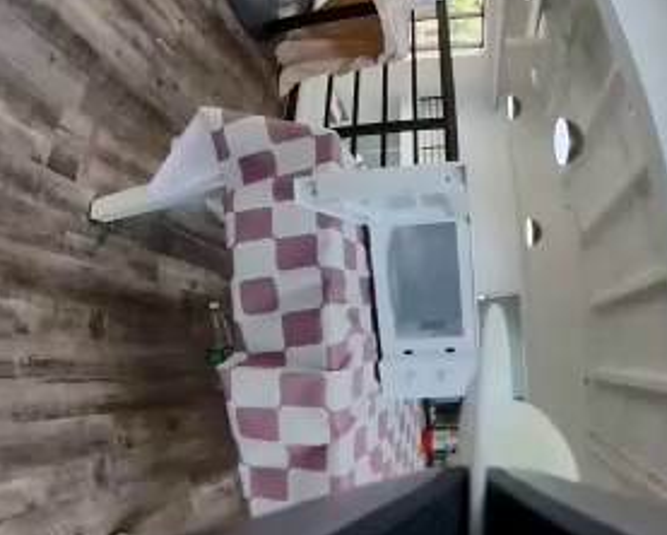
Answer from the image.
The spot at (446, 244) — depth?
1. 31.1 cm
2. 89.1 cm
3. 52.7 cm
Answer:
2
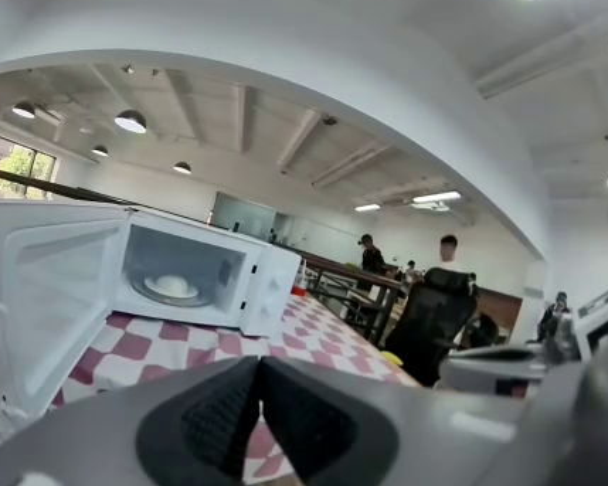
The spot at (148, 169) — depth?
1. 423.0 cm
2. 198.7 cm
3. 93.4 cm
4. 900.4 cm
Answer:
1
